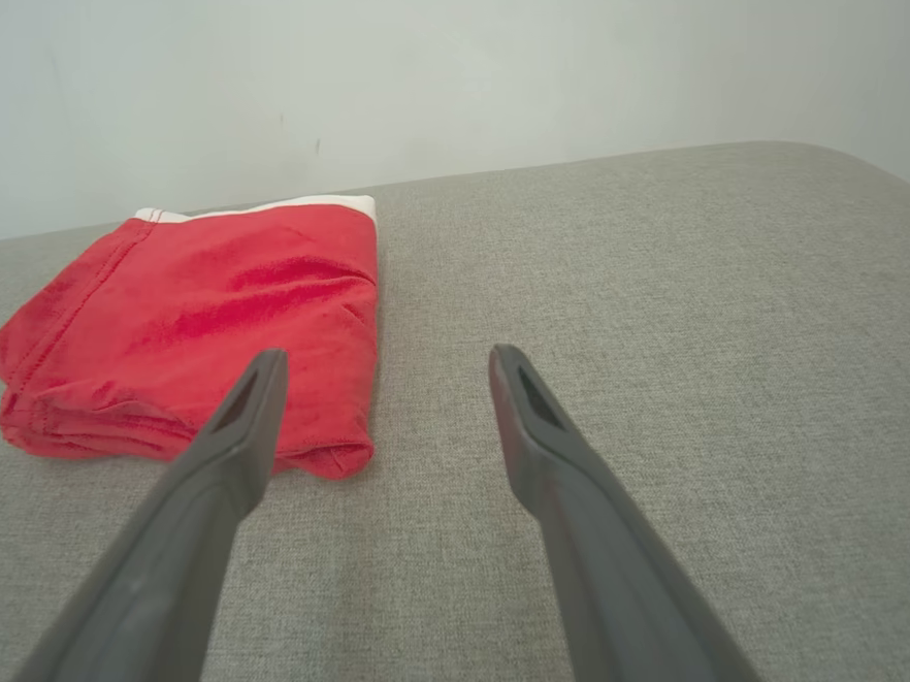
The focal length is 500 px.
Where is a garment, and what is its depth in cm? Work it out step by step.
Pixel: (119, 355)
Edges: (3, 326), (375, 338)
Apparent span = sqrt((375 - 3)**2 + (338 - 326)**2) = 372 px
Actual span ~ 16.7 cm
Distance from the camera = focal length * actual span / apparent span = 500 * 16.7 / 372 = 22.4 cm
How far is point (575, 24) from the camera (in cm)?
50.7
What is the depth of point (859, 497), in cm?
16.3
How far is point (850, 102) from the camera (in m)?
0.538
